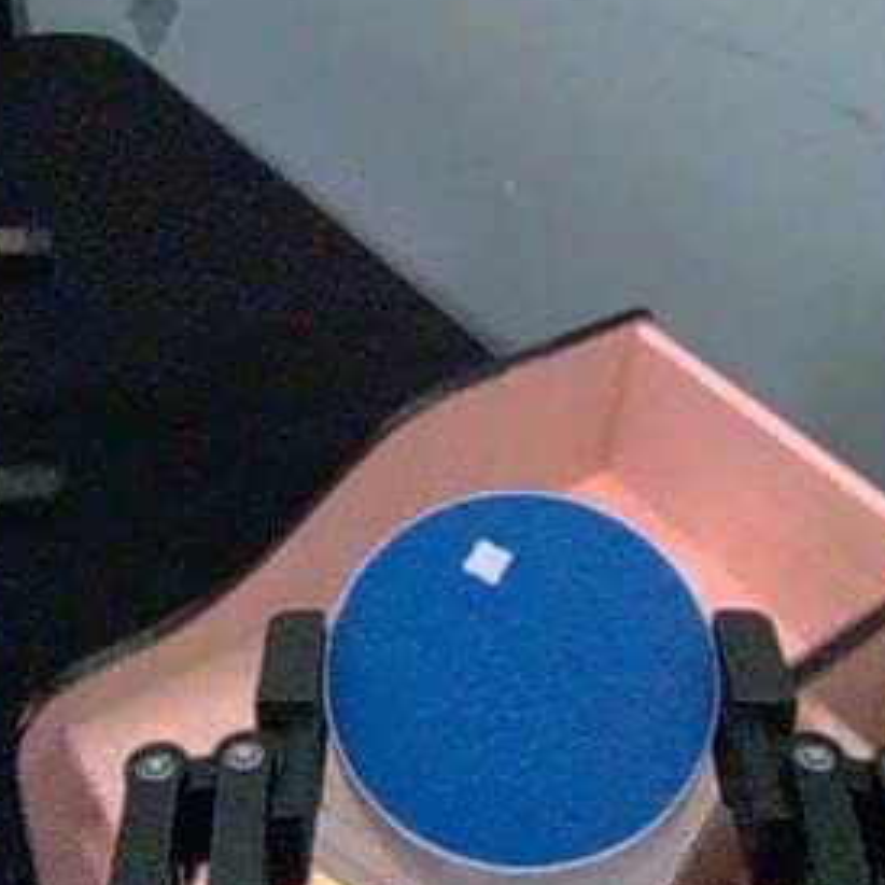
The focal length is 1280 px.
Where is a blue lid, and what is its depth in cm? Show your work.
Position in the image: (521, 692)
Opposite edges: (521, 492), (521, 867)
Apparent span = 867 - 492 = 375 px
True span: about 4.5 cm
Distance from the camera = focal length * true span / apparent span = 1280 * 4.5 / 375 = 15.4 cm
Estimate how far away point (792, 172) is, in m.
0.42
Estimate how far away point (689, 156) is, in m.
0.45
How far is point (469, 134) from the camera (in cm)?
55.6
